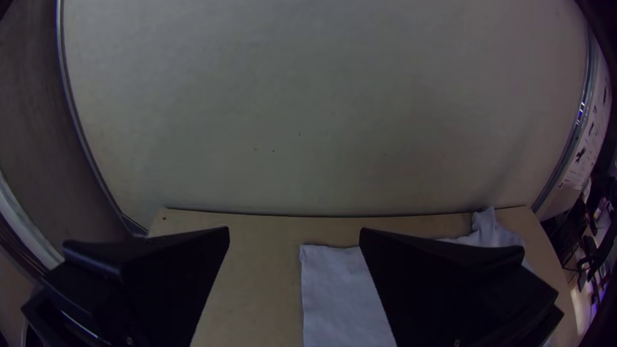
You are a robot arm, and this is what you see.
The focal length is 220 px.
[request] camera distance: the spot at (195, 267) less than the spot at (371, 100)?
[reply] Yes.
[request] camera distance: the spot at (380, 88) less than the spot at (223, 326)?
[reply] No.
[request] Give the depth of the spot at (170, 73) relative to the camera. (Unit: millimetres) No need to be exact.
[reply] Depth: 273mm.
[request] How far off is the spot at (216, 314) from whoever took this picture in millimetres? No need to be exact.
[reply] I'd estimate 271mm.
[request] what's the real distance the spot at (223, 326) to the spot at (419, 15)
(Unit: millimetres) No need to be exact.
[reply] It's about 543mm.
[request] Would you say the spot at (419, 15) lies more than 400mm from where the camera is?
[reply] No.
